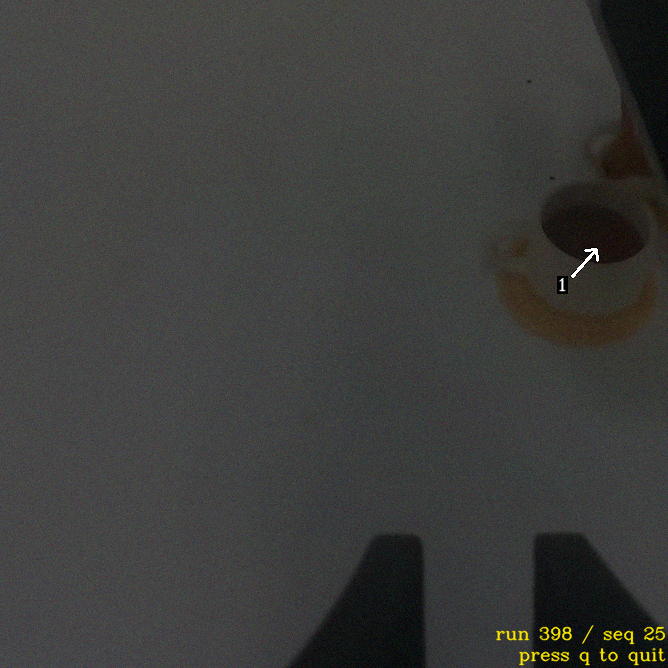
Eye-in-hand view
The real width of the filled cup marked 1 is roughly 5.1 cm.
